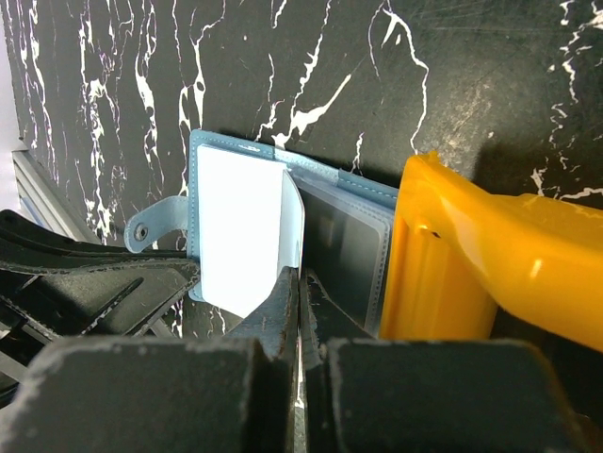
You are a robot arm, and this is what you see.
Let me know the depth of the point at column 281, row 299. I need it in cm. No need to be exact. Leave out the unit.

11

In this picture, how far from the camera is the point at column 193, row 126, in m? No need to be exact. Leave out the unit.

0.21

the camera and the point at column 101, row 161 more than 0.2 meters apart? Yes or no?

Yes

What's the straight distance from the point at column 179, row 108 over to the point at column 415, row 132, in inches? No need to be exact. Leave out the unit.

6

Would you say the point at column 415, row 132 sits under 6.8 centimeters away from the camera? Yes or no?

No

